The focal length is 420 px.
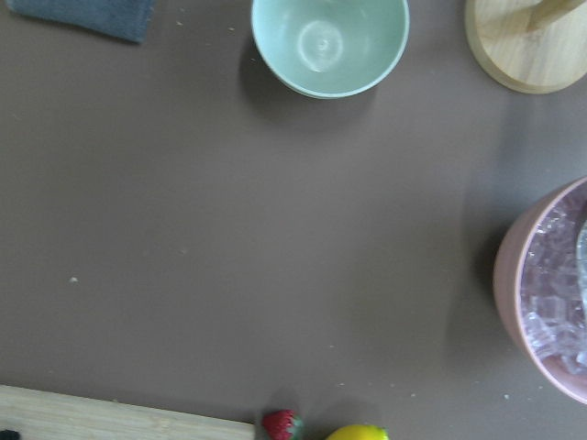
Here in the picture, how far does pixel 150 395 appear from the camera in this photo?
0.401 metres

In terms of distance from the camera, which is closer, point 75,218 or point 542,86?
point 75,218

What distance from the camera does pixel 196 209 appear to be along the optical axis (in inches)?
15.97

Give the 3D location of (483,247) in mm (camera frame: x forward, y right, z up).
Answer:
(426, 190, -30)

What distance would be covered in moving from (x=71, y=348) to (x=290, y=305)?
0.208 metres

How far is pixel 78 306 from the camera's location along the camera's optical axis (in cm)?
39.6

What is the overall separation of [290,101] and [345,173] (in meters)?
0.089

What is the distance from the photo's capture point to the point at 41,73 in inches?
15.53

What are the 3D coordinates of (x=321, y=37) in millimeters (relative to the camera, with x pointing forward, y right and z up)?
(406, 26, 174)

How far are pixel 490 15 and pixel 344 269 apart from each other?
0.289 meters

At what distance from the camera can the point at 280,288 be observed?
41.2cm

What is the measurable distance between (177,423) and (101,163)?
0.839ft

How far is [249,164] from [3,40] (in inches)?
10.00

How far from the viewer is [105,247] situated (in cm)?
39.9

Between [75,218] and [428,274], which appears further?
[428,274]

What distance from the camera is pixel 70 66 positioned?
396mm

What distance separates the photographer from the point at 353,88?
369mm

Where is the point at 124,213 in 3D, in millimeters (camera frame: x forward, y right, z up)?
(400, -161, 5)

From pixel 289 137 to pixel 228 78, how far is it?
8.1cm

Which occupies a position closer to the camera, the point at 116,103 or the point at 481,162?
the point at 116,103

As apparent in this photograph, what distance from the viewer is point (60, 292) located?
39.5 cm
